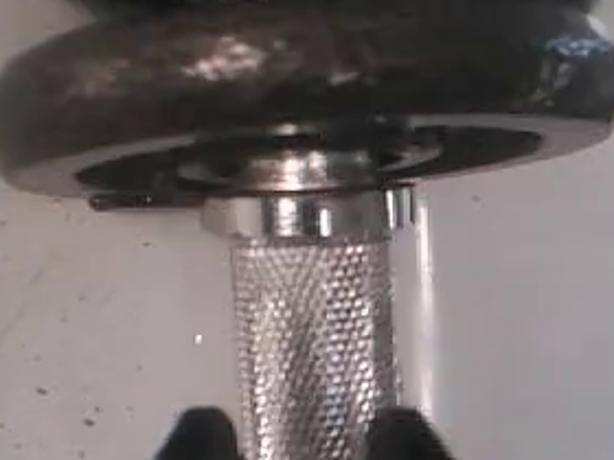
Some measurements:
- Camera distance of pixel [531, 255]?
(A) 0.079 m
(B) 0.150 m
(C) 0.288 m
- C
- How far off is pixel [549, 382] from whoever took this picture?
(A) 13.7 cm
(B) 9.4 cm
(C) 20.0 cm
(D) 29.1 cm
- D
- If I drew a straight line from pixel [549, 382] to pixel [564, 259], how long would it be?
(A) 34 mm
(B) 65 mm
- A
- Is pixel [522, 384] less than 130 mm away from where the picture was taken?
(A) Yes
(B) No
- B
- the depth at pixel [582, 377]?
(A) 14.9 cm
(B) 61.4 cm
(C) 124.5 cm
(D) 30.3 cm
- D
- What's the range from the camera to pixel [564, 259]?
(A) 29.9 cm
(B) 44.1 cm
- A
